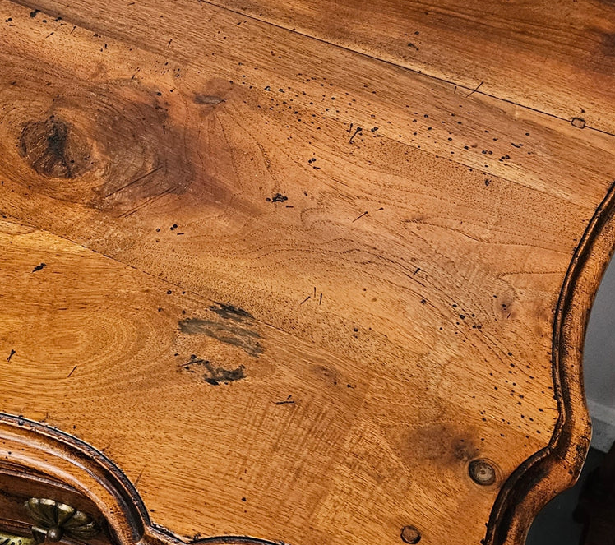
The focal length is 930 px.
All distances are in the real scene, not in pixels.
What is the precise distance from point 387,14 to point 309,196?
19 centimetres

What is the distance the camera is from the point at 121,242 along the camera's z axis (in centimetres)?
59

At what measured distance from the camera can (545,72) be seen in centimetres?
70

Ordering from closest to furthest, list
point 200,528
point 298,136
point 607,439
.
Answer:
point 200,528
point 298,136
point 607,439

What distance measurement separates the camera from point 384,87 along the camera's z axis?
2.24 ft

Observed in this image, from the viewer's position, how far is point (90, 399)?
0.53m

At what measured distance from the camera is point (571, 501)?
1.38 metres

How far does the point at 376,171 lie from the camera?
637 millimetres

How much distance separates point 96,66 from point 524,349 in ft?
1.18

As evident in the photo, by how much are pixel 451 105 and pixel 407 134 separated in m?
0.04

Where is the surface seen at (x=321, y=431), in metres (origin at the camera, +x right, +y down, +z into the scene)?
(0.01, 0.09, 0.53)

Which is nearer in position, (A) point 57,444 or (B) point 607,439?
(A) point 57,444

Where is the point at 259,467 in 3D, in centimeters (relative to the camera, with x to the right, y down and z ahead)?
(-3, 11, 51)

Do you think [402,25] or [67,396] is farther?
[402,25]

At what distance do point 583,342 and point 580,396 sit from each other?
0.13 feet

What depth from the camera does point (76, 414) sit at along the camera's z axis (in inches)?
20.6

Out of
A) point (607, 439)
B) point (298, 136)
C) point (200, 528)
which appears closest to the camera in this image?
point (200, 528)

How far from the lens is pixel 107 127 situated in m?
0.64

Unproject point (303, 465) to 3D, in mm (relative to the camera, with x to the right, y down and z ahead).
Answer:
(-3, 106, 514)

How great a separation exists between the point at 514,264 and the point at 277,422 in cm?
19

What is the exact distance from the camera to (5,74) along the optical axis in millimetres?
658

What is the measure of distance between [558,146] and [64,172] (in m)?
0.34
